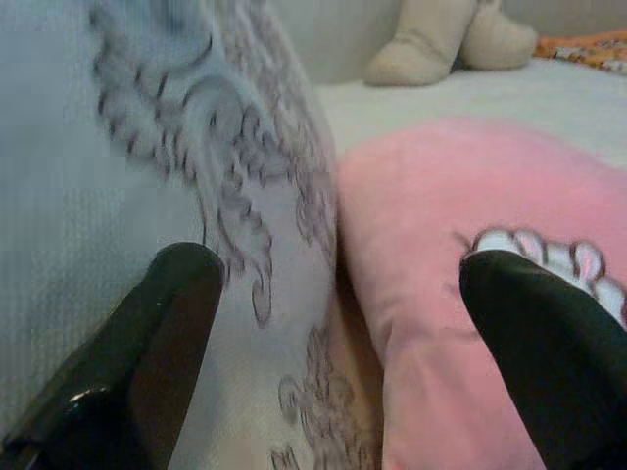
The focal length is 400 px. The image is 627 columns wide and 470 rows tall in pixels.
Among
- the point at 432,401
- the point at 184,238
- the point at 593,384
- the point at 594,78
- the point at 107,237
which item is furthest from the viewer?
the point at 594,78

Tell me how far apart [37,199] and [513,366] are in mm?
101

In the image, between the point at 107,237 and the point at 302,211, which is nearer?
the point at 107,237

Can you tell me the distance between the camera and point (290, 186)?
0.713 feet

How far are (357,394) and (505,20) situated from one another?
3.879 feet

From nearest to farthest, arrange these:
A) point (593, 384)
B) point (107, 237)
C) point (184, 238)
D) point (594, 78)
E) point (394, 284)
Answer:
1. point (593, 384)
2. point (107, 237)
3. point (184, 238)
4. point (394, 284)
5. point (594, 78)

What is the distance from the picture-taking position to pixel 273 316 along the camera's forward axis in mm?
169

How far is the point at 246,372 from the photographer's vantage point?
13.7 cm

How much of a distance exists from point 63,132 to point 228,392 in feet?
0.281

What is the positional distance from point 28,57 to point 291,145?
0.154 metres

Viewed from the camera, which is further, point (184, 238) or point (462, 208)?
point (462, 208)

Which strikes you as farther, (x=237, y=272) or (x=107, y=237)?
(x=237, y=272)

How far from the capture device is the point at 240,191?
0.521 ft

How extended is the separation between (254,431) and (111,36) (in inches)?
4.98

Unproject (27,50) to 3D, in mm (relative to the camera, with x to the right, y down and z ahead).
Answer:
(-62, -39, 85)

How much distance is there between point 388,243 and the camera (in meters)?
0.259

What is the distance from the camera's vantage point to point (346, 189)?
13.99 inches

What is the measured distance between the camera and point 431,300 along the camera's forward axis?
211 mm

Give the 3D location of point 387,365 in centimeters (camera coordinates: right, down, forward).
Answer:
(3.7, 6.9, 21.3)

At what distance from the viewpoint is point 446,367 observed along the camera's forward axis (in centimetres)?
18.8

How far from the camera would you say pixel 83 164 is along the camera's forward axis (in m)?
0.089

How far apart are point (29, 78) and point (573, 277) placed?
9.05 inches

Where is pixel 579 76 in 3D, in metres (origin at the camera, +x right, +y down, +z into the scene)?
(0.656, -0.400, 1.001)
